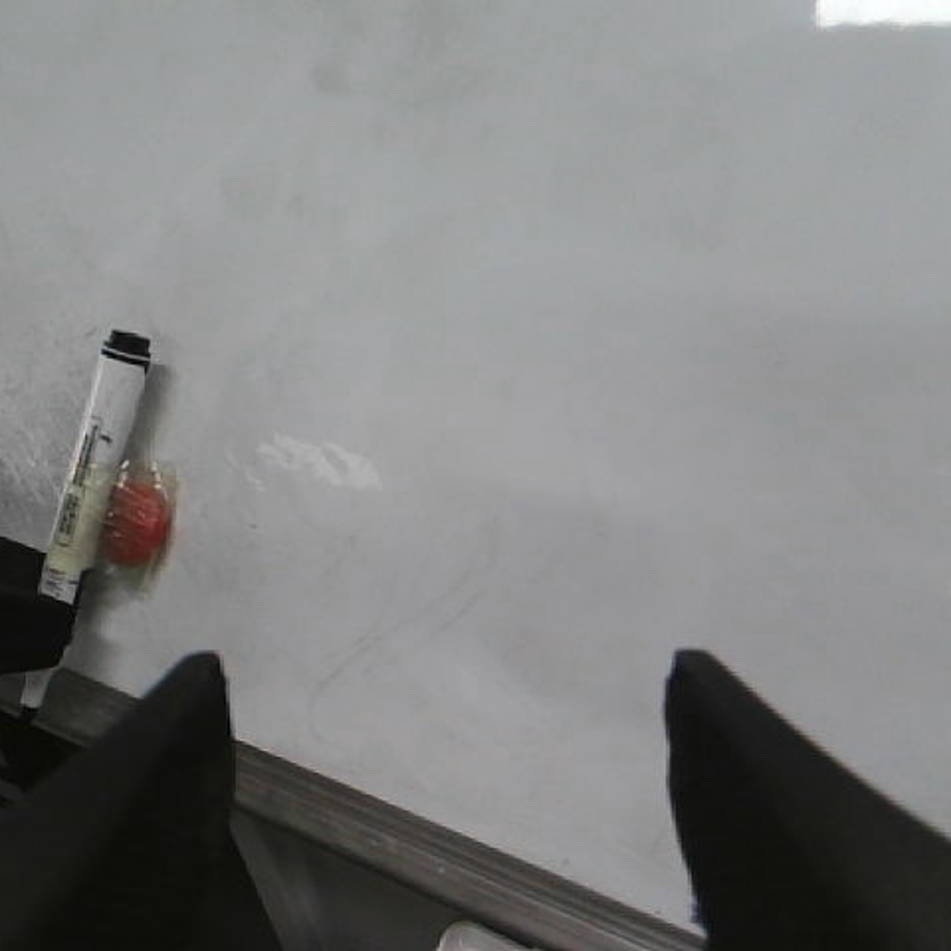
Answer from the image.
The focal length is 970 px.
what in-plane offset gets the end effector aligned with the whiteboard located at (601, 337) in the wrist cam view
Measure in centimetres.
Go 4.4 centimetres to the right and 0.5 centimetres up.
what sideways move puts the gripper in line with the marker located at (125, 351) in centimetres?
10.7 centimetres to the left, roughly.
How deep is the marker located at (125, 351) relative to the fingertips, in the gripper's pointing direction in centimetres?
That'd be 22.0 centimetres.
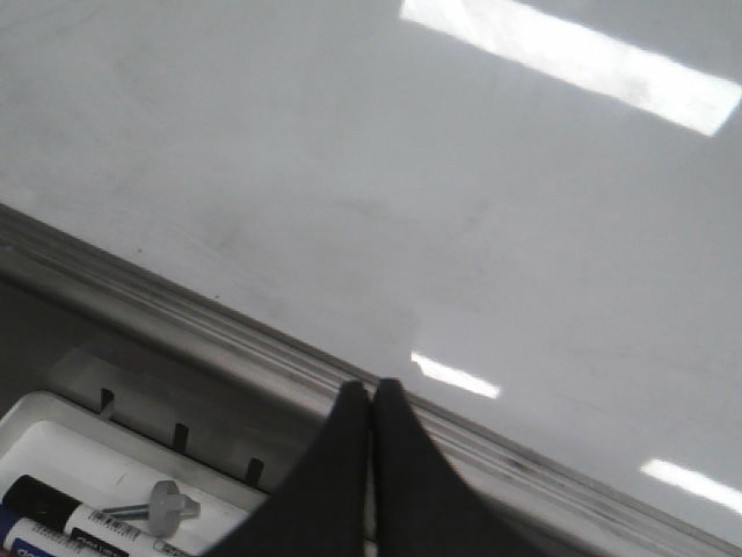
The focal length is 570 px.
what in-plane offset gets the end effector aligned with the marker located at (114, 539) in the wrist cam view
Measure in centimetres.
Go 12.1 centimetres to the left and 14.1 centimetres down.
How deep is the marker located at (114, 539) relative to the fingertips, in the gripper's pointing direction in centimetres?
That'd be 10.8 centimetres.
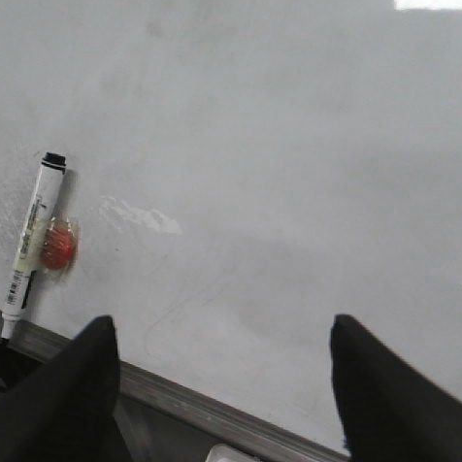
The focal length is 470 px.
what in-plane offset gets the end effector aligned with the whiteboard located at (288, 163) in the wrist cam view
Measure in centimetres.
Go 3.8 centimetres to the right and 0.4 centimetres up.
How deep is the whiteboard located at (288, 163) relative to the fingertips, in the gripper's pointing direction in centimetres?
That'd be 17.1 centimetres.
